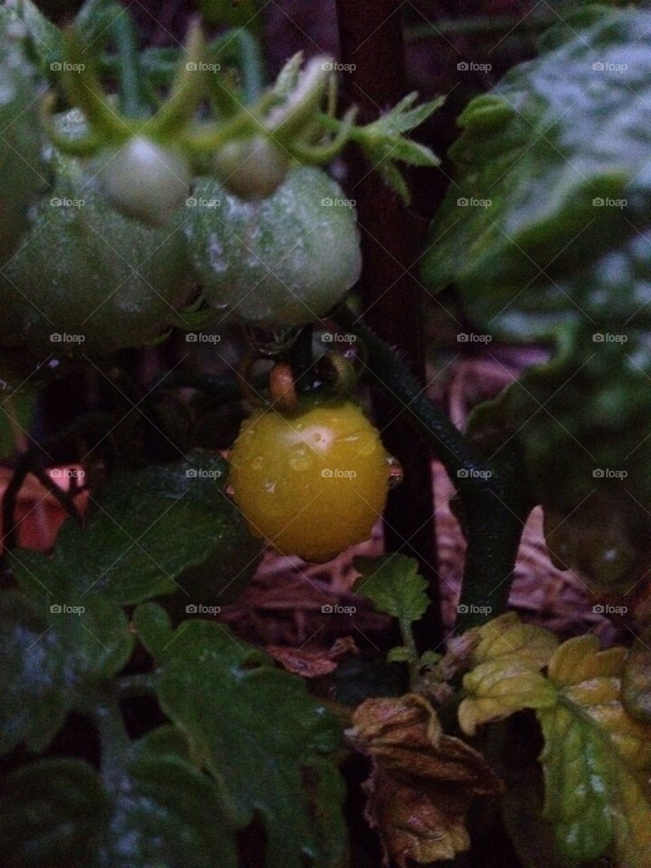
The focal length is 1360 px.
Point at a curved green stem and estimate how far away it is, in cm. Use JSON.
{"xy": [470, 477], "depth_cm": 25.7}
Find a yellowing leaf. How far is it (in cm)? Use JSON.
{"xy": [502, 691], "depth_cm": 23.1}
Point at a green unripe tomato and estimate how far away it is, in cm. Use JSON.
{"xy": [275, 250], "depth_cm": 22.1}
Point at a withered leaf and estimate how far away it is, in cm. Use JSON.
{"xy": [313, 657], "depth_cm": 24.7}
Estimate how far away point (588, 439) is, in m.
0.226
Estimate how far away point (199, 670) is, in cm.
21.6
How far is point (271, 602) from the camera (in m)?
0.325
